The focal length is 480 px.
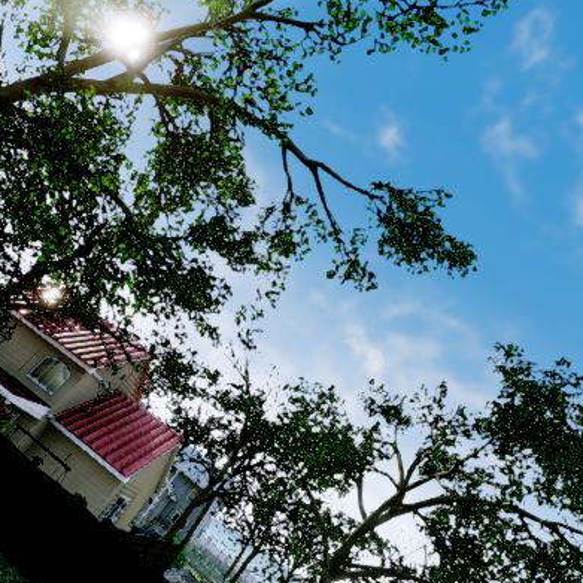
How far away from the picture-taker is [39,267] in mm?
19274

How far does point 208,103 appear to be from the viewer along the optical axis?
21.3 meters

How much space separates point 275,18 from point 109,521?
16989mm

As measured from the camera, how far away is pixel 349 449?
16579mm

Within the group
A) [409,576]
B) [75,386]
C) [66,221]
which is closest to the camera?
[66,221]

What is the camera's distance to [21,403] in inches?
856

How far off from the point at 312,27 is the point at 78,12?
36.4 feet

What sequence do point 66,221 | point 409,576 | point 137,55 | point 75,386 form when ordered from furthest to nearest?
point 75,386 → point 137,55 → point 409,576 → point 66,221

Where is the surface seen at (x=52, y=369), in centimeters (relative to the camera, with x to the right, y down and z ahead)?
(-1434, 472, 2815)

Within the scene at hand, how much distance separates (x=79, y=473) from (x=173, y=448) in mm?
5077

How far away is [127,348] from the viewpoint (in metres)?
28.6

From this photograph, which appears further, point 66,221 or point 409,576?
point 409,576

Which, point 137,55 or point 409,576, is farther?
point 137,55

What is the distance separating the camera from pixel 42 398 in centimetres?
2411

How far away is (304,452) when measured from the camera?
40.4 feet

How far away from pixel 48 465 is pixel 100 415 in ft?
11.6

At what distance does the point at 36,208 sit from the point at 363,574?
16441 mm

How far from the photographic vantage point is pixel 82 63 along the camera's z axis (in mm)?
18838

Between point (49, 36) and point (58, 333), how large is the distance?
14.9 meters

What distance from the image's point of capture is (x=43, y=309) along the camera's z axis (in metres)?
18.0

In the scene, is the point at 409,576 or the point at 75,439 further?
the point at 75,439

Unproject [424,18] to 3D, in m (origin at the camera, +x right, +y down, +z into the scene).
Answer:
(4.45, -9.13, 16.68)

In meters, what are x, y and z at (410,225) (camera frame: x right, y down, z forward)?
(5.48, -2.96, 22.30)
